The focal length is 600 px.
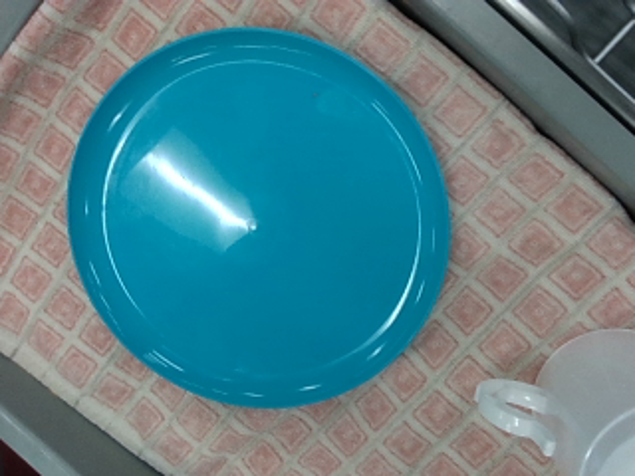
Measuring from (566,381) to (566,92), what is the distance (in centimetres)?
11.8

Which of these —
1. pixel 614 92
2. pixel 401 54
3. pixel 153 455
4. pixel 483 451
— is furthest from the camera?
pixel 153 455

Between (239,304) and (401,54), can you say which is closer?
(401,54)

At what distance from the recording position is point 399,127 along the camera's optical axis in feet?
0.862

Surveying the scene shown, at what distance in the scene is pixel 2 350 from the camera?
0.321 meters

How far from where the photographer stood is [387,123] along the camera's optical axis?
0.265 m

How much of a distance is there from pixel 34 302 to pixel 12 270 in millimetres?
20

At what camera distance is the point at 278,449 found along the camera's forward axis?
31.5 centimetres

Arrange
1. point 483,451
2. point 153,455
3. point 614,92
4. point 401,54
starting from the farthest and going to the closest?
point 153,455
point 483,451
point 401,54
point 614,92

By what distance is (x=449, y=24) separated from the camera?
9.34 inches

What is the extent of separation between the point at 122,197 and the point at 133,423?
0.122 metres

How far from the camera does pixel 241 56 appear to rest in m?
0.269

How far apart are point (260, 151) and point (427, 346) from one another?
0.392 feet

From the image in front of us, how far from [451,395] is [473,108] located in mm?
131

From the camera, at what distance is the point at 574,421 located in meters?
0.230

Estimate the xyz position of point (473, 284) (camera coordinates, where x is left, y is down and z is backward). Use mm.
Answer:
(-68, 22, -283)

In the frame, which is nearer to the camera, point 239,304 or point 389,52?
point 389,52

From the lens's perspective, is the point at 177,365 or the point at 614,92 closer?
the point at 614,92

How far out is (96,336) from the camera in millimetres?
315

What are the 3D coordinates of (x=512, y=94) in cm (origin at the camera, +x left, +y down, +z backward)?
(-7.7, -5.9, -25.2)

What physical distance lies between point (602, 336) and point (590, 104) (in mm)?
101

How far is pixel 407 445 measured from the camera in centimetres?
29.2

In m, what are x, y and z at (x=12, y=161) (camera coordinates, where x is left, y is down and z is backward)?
(0.154, -0.037, -0.299)
